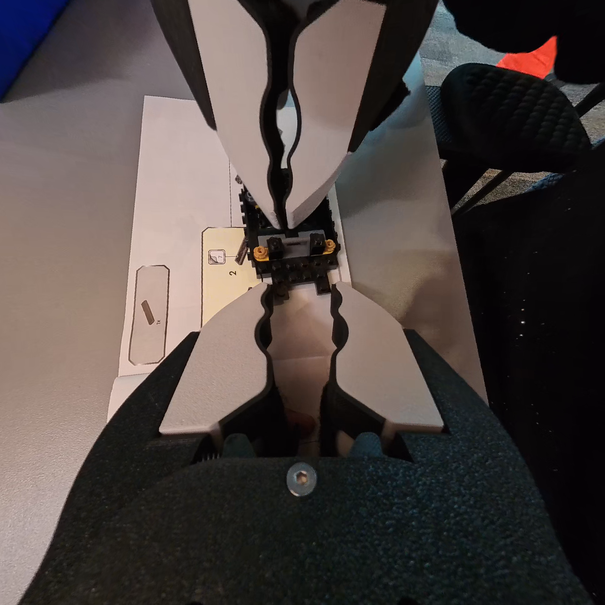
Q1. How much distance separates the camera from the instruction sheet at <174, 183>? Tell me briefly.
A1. 16.4 centimetres from the camera.

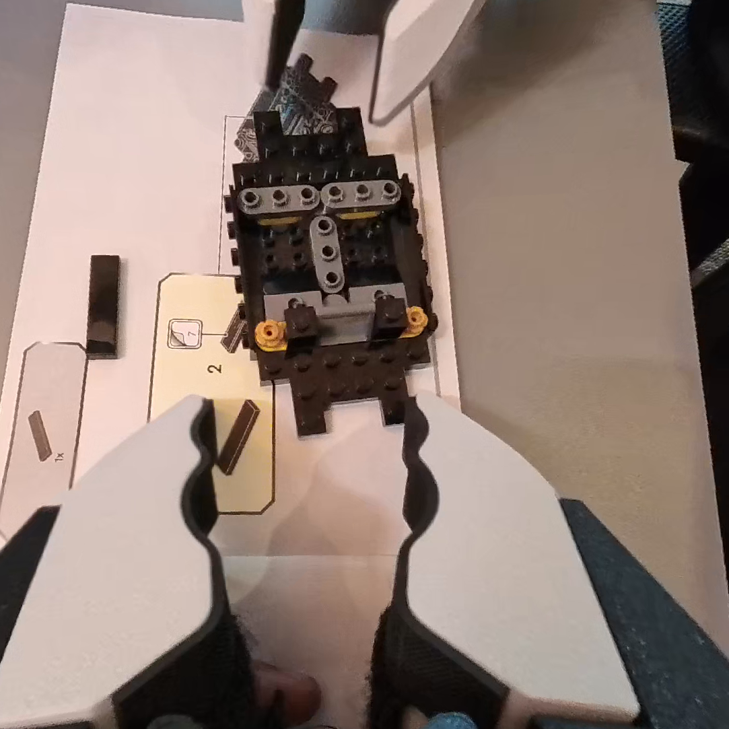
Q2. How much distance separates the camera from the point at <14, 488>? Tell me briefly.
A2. 12.9 centimetres from the camera.

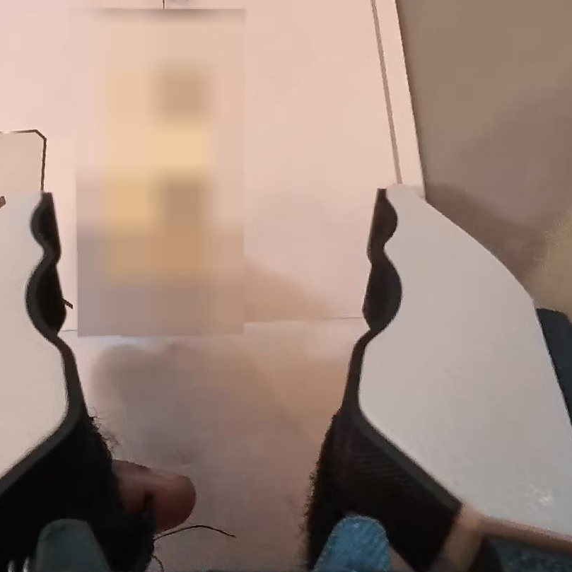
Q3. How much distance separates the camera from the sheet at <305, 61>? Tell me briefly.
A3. 16.8 centimetres from the camera.

